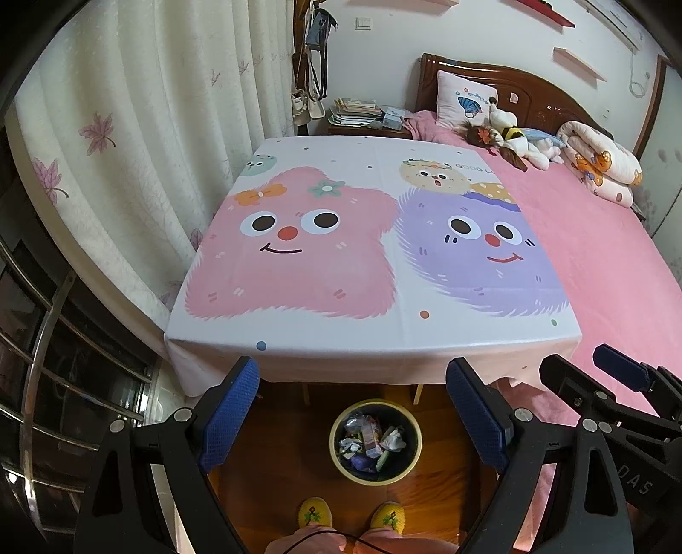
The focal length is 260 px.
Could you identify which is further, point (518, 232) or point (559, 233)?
point (559, 233)

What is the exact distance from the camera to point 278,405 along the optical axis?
0.861 metres

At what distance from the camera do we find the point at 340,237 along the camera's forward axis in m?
0.424

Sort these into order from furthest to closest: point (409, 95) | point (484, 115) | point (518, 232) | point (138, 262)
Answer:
point (409, 95)
point (484, 115)
point (518, 232)
point (138, 262)

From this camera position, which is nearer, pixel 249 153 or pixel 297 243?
pixel 297 243

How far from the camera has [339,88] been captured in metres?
1.282

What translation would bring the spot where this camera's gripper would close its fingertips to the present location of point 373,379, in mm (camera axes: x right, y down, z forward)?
(28, 92, 235)

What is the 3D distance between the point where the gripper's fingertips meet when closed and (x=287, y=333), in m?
0.210

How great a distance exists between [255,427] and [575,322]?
97.6 centimetres

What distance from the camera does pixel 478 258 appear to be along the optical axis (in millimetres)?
407

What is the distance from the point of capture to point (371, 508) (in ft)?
2.155

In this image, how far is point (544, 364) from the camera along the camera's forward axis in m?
0.120

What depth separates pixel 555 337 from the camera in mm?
320

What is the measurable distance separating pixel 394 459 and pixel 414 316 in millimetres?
568

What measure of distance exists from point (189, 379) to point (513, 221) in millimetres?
710

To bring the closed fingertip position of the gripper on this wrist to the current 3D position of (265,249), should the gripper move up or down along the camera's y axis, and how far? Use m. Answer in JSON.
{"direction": "up", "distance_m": 0.103}

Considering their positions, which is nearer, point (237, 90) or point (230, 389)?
point (230, 389)

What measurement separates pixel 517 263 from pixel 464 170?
1.086ft

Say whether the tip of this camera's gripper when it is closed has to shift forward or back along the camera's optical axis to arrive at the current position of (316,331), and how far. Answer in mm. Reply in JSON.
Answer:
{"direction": "forward", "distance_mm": 195}

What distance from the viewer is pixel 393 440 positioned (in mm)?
679

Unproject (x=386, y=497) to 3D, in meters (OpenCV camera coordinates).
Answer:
(0.109, 0.699, 0.681)

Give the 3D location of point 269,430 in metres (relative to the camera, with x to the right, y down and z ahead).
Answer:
(-0.302, 0.492, 0.804)

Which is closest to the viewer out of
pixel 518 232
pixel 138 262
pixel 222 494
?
pixel 138 262

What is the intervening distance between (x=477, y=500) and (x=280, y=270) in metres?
1.015

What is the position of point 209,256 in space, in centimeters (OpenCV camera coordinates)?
(-24.7, -6.0, 39.6)

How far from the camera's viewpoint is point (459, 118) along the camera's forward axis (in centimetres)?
112.6

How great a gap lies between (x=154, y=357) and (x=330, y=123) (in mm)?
1361
